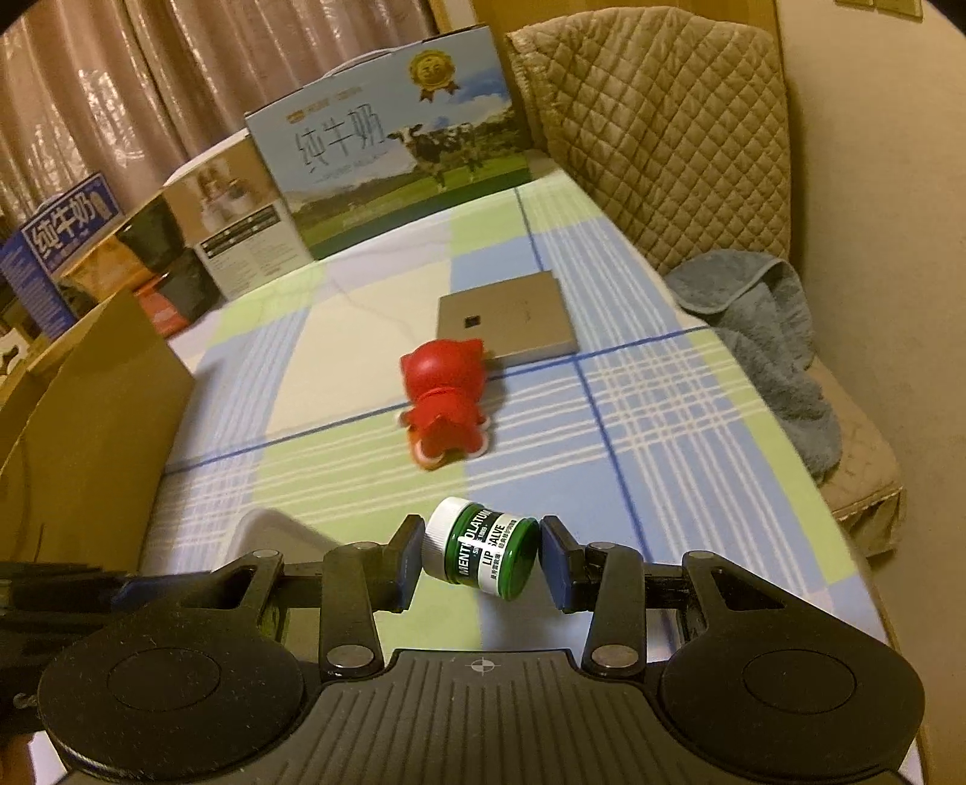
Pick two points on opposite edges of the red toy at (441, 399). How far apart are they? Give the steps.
Real span ≈ 6.4 cm
Endpoints: (438, 340), (445, 452)
Apparent span = √((445 - 438)² + (452 - 340)²) = 112 px
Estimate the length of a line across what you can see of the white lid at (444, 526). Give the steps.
Real span ≈ 2.5 cm
Endpoints: (429, 575), (454, 497)
Apparent span = √((454 - 429)² + (575 - 497)²) = 82 px
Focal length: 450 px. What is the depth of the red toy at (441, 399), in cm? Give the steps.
Depth = focal length × real span / apparent span = 450 × 6.4 / 112 = 25.7 cm
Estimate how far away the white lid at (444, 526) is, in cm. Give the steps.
Depth = focal length × real span / apparent span = 450 × 2.5 / 82 = 13.7 cm
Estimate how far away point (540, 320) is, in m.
0.289
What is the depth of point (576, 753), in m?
0.040
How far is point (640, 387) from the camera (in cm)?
24.2
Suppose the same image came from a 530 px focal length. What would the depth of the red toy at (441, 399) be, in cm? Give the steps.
Depth = focal length × real span / apparent span = 530 × 6.4 / 112 = 30.3 cm
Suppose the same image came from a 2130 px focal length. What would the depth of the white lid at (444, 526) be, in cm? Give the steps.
Depth = focal length × real span / apparent span = 2130 × 2.5 / 82 = 64.9 cm
